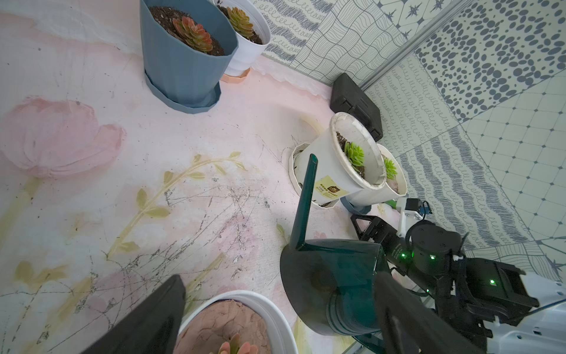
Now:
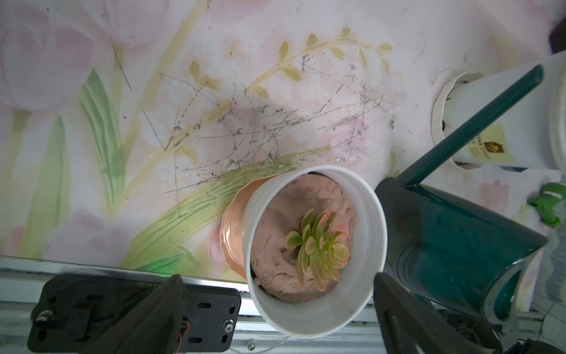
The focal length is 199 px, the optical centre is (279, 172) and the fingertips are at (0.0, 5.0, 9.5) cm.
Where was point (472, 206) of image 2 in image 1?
[348, 243]
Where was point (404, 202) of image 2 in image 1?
[308, 262]
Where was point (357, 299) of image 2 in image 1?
out of view
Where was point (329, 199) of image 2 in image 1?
[229, 321]
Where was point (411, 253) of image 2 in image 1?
[336, 301]
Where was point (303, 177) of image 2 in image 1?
[193, 321]
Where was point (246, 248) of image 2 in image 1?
out of view
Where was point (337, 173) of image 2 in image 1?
[230, 295]
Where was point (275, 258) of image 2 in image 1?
out of view
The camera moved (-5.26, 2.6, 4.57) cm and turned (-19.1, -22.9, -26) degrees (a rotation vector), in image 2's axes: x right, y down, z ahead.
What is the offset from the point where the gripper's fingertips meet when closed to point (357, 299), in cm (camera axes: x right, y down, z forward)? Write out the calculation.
Same point in image 1: out of view, so can't triangulate
Depth by eye ≈ 18.0 cm
Right of the camera ≈ 7.1 cm
Down from the camera ≈ 10.8 cm
Offset = (right, down, depth) - fingertips = (7.1, 10.8, 18.0) - (0.0, 5.0, 9.5) = (7.1, 5.8, 8.5) cm
Between the fingers? no
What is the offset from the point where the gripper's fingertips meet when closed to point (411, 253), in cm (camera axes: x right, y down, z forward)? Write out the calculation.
Same point in image 1: (336, 301)
Lens distortion: small, but non-square pixels can throw off triangulation
Depth by eye ≈ 28.0 cm
Right of the camera ≈ 18.7 cm
Down from the camera ≈ 10.7 cm
Offset = (right, down, depth) - fingertips = (18.7, 10.7, 28.0) - (0.0, 5.0, 9.5) = (18.7, 5.7, 18.5) cm
Between the fingers? no
